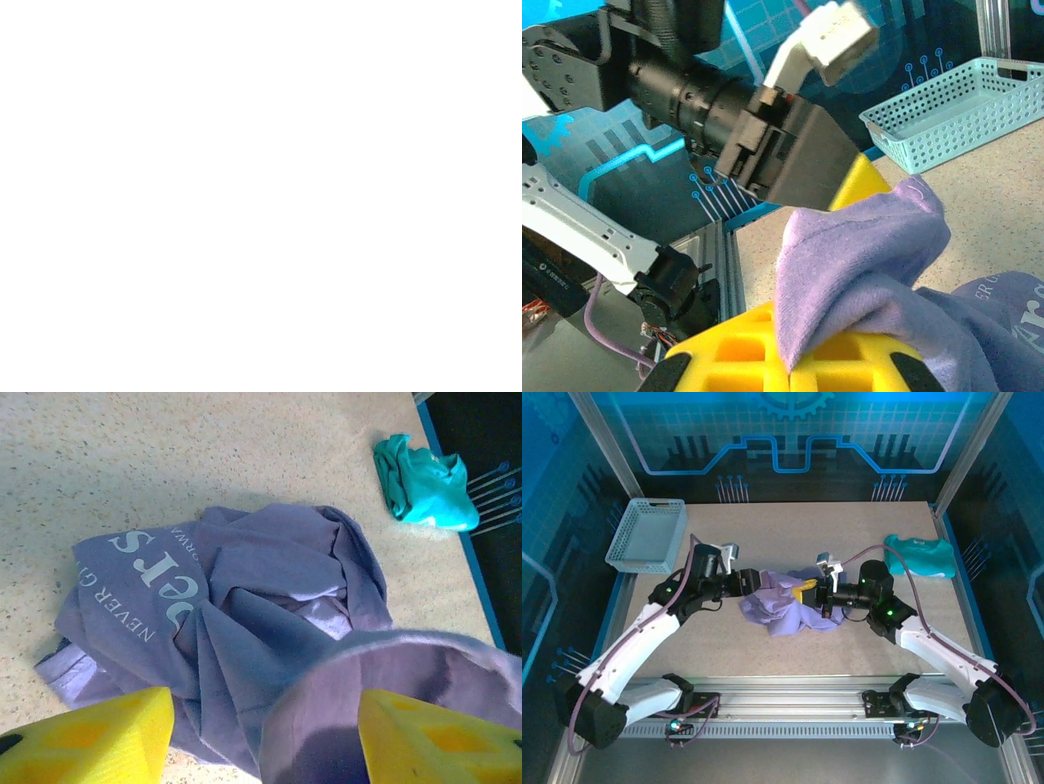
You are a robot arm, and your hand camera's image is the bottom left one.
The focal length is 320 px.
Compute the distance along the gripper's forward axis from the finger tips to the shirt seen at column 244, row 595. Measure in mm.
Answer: Around 170 mm to go.
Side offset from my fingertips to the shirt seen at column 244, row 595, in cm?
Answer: For the shirt seen at column 244, row 595: 1.8 cm to the left.
